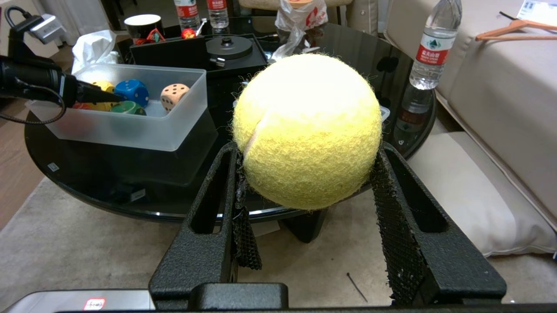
If I'm looking through this camera, how far away is pixel <81, 123> (inches)? Answer in JSON.
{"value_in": 18.7}
Quick one: depth of pixel <115, 233> (inches)? Answer in JSON.
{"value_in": 33.1}
What depth does the camera see pixel <420, 29> at (inches)? Answer in JSON.
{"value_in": 47.5}
hey which is further back, pixel <347, 31> or pixel <491, 225>
Answer in JSON.
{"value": "pixel <347, 31>"}
Please give distance of pixel <210, 60> from pixel <115, 233>. (in inches) Answer in JSON.
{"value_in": 23.0}
Estimate the camera's range to pixel <210, 60>. (in inches) Answer in JSON.
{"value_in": 27.7}
